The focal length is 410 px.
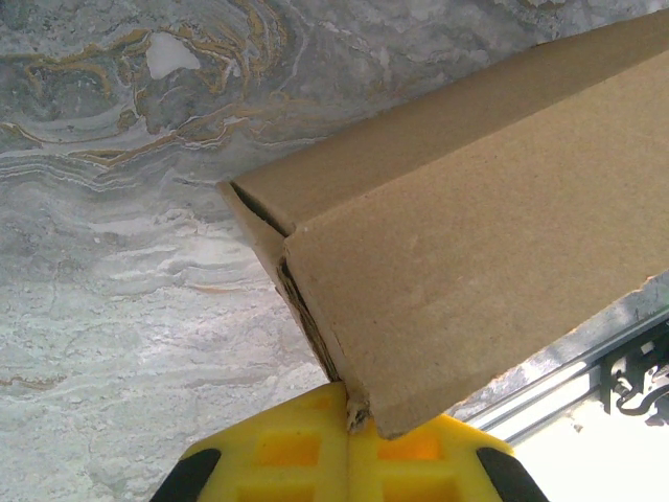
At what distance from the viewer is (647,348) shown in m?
0.369

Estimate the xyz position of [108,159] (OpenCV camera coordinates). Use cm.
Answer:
(-10.3, -4.1, 18.2)

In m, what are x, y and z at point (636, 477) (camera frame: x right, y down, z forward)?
(0.330, 0.251, 0.452)

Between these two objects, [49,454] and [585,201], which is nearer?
[585,201]

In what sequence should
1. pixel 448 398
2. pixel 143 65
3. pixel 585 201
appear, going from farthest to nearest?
1. pixel 143 65
2. pixel 585 201
3. pixel 448 398

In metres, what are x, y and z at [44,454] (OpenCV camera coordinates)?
(-0.153, 0.105, 0.210)

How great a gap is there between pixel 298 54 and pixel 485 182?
13.9 cm

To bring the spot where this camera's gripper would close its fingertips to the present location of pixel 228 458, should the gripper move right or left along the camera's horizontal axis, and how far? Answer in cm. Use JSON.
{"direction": "left", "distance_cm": 1.8}

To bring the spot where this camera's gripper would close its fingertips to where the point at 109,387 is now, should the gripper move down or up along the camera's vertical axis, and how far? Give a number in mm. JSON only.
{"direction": "down", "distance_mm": 36}

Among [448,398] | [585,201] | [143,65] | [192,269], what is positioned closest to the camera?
[448,398]

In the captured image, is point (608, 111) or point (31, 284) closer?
point (608, 111)

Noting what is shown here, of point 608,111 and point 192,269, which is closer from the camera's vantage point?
point 608,111

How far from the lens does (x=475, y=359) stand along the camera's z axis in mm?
77

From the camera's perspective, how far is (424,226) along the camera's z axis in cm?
9.1

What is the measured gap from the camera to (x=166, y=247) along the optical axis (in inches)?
7.95

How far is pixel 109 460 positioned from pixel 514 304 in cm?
24.0

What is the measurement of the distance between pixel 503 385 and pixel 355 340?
11.48 inches

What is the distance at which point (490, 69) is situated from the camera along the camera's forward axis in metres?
0.219

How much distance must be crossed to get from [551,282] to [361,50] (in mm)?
167

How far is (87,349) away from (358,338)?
0.599ft

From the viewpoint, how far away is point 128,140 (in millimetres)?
183

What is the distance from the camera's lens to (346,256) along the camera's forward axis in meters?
0.087

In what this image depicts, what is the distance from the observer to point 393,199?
94 millimetres

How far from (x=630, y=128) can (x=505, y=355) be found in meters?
0.075

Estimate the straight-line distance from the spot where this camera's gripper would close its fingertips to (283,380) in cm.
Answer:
16.6

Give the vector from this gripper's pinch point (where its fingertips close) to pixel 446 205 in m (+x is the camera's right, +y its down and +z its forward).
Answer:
(0.023, -0.046, 0.001)

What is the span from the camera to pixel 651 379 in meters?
0.386
